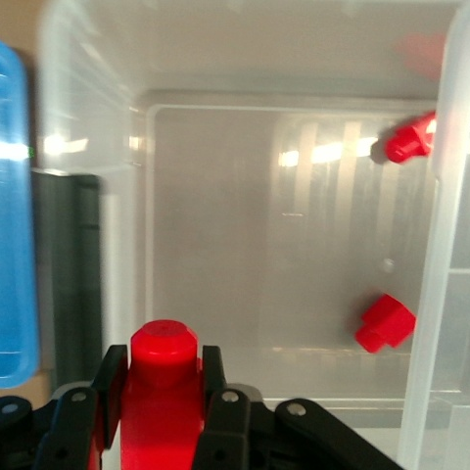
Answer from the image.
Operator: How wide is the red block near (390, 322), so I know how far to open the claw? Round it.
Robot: 6 cm
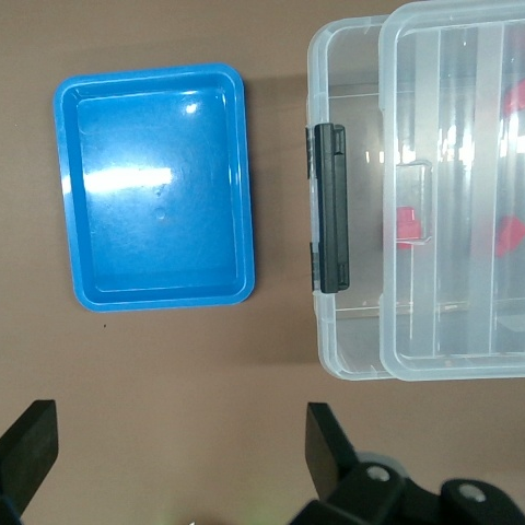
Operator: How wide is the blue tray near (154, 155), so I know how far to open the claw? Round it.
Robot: 26 cm
